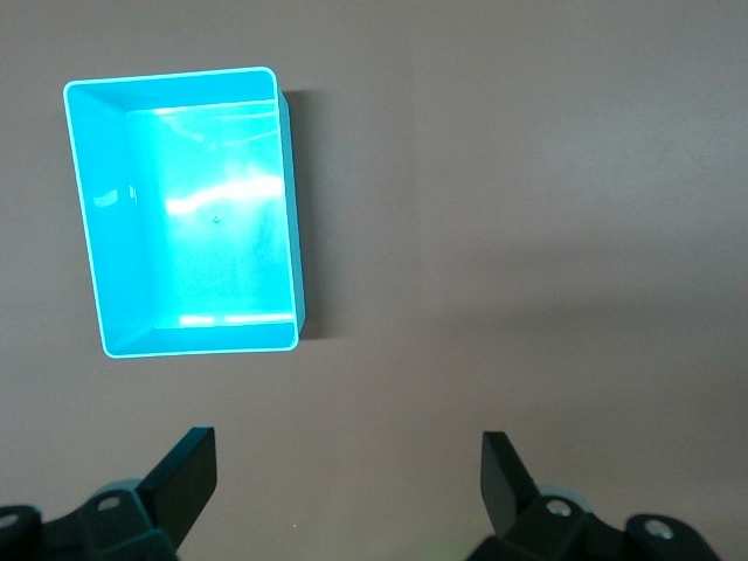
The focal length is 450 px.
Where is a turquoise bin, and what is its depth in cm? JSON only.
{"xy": [182, 158], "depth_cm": 60.5}
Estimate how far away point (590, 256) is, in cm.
61.4
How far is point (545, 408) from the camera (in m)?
0.650
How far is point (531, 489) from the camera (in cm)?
11.6
